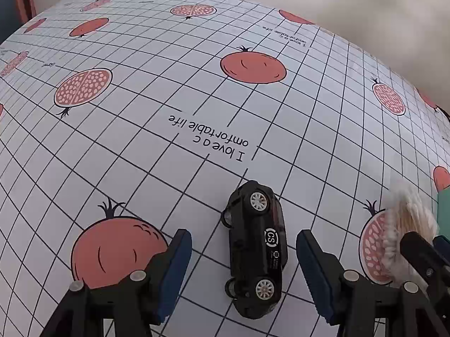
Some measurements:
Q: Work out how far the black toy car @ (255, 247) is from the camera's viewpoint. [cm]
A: 10.2
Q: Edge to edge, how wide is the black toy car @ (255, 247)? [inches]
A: 1.2
